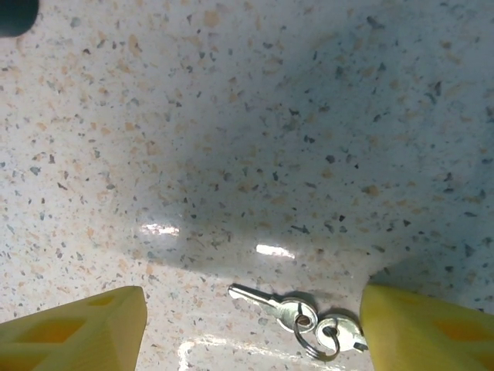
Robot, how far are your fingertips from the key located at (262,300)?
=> 10 millimetres
